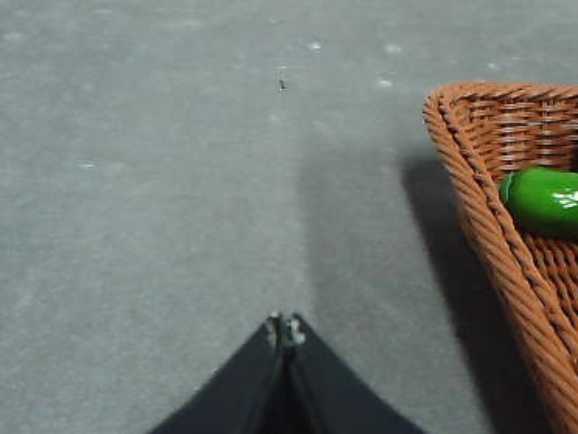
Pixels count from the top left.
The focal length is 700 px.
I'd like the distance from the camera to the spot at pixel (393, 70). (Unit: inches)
21.2 in
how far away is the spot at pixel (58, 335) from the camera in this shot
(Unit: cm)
28.8 cm
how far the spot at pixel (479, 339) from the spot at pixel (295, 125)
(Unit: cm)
20.3 cm
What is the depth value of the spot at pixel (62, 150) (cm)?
40.8 cm
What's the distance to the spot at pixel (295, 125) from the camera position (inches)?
17.9 in
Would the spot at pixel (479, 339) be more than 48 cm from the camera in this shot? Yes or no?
no
